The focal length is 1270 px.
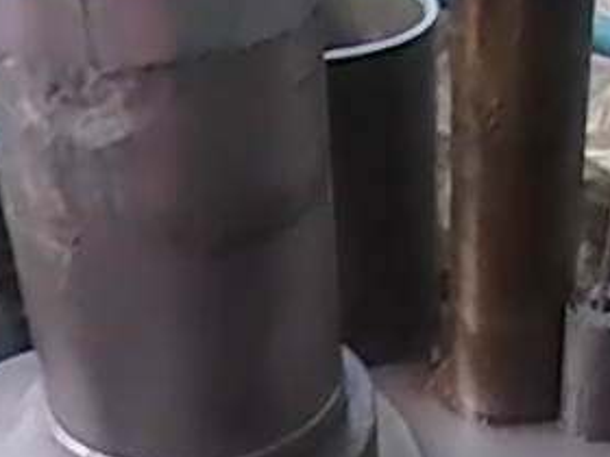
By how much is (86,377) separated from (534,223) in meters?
0.226

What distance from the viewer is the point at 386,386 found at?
64.4 centimetres

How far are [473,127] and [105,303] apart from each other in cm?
21.0

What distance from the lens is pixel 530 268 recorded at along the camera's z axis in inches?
23.67

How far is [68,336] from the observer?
0.470 meters

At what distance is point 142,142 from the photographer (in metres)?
0.408

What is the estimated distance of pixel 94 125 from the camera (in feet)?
1.329

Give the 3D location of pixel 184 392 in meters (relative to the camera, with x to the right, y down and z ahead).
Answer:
(-0.044, 0.060, 0.467)

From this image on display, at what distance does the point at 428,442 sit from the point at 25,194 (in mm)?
273

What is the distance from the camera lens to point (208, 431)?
18.84 inches

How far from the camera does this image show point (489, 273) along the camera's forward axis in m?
0.606

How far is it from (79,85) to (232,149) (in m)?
0.052

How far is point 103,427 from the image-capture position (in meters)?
0.483

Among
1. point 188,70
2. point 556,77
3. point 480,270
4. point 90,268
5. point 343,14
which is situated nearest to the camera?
point 188,70

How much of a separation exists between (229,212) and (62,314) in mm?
79

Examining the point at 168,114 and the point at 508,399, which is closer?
the point at 168,114

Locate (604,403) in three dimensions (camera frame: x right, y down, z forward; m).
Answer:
(0.146, 0.086, 0.614)

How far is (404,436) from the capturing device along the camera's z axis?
60.9 cm

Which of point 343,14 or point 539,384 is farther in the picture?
point 343,14

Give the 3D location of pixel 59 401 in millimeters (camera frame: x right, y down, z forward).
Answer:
(-92, 66, 492)

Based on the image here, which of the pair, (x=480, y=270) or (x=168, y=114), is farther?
(x=480, y=270)

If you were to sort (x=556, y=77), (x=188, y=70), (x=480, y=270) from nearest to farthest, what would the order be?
(x=188, y=70) → (x=556, y=77) → (x=480, y=270)

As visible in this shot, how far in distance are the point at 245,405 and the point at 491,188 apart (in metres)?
0.165
